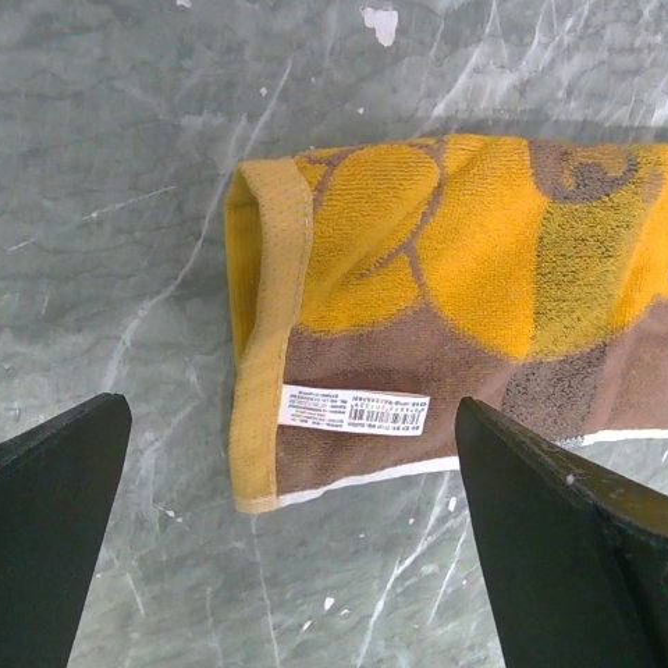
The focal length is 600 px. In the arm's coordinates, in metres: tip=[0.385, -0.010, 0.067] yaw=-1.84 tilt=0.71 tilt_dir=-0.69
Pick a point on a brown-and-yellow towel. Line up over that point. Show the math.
Brown-and-yellow towel: pixel (629, 291)
Going straight down, the gripper lands at: (248, 357)
Offset right in the picture ≈ 0.161 m
Offset up in the picture ≈ 0.012 m
Picture right, in the arm's axes = (cos(yaw), sin(yaw)) = (cos(-1.84), sin(-1.84)) = (-0.266, -0.964)
Picture up, in the arm's axes = (-sin(yaw), cos(yaw)) = (0.964, -0.266)
Move = offset right * picture right + offset up * picture up = 0.161 * (-0.266, -0.964) + 0.012 * (0.964, -0.266) = (-0.031, -0.158) m
New position = tip + move = (0.385, -0.010) + (-0.031, -0.158) = (0.354, -0.168) m
Length of the move = sqrt((-0.031)^2 + (-0.158)^2) = 0.161 m
Already lined up (within 0.02 m)? 0.161 >= 0.02, so no
